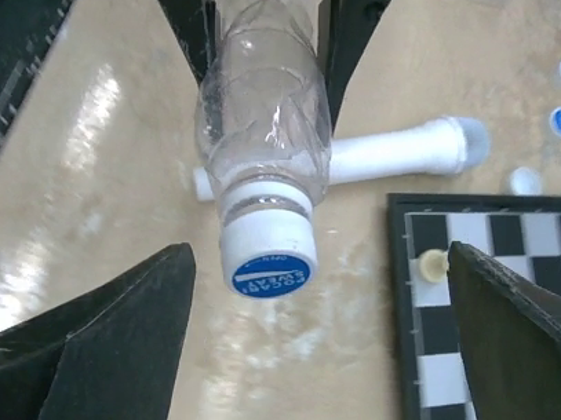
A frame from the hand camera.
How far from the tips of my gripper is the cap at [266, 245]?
1.7 cm.
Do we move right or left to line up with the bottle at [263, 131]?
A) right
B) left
B
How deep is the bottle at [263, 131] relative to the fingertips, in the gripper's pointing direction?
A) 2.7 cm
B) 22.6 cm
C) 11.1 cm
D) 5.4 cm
D
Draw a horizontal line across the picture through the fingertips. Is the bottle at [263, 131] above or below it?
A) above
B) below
A
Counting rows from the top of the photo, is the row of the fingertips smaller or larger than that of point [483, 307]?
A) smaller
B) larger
A
